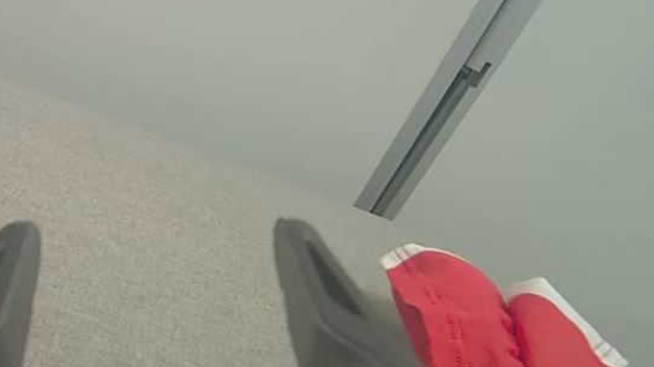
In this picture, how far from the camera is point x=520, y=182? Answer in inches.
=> Roughly 37.4 in.
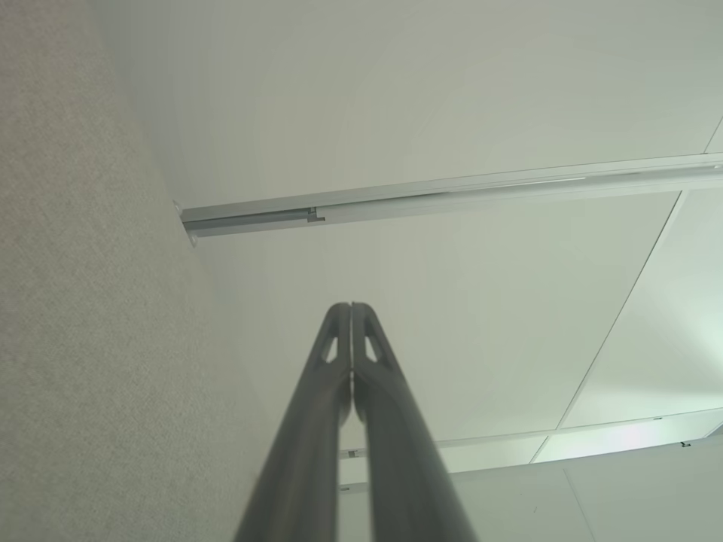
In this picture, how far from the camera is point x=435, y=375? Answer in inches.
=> Roughly 42.3 in.
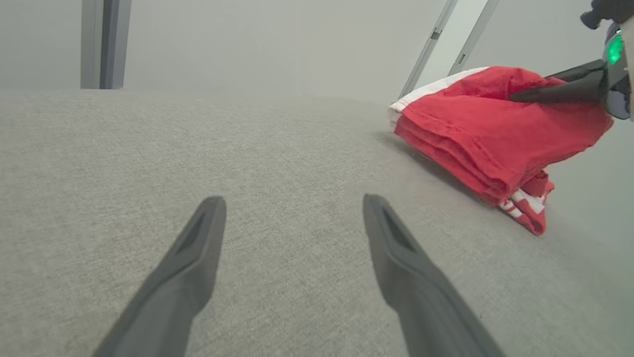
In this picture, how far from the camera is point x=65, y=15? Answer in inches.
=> Roughly 18.3 in.
